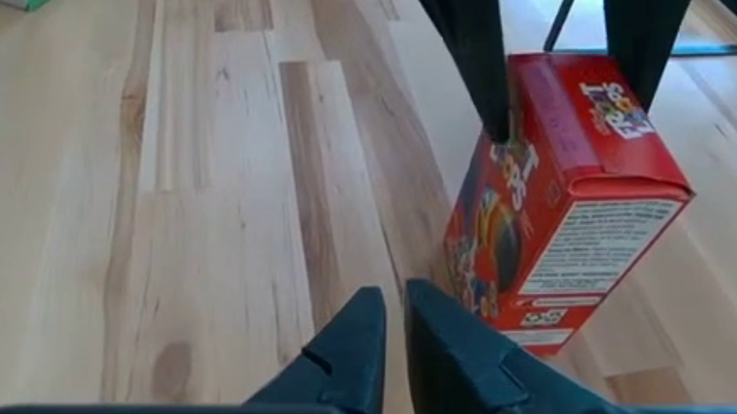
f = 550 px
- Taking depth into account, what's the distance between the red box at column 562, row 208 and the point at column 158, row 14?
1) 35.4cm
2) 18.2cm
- 1)
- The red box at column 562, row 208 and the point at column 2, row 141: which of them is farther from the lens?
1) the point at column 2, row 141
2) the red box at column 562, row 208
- 1)
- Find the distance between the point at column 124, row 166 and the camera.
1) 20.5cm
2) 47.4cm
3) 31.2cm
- 3)
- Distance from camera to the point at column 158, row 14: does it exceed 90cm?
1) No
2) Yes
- 1)
